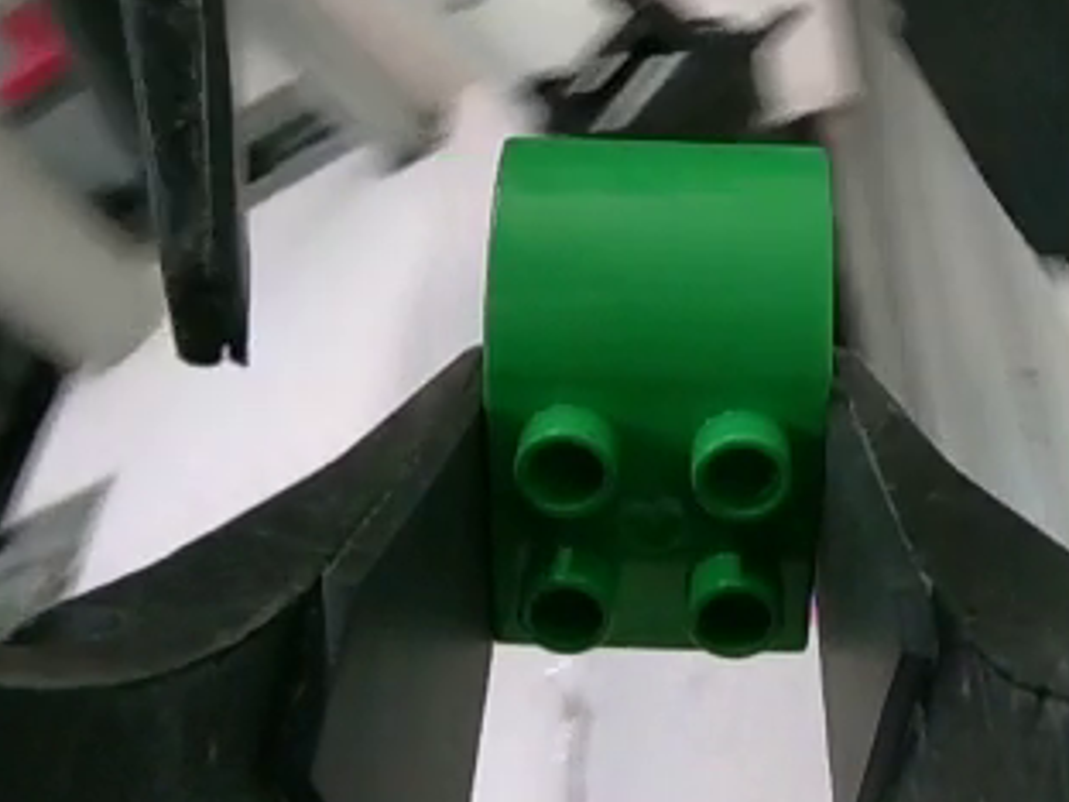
I'm curious how wide the green lego at (x=656, y=389) is. Report lengths in mm.

32 mm

what length is the green lego at (x=656, y=389)
Report lengths in mm.

50 mm

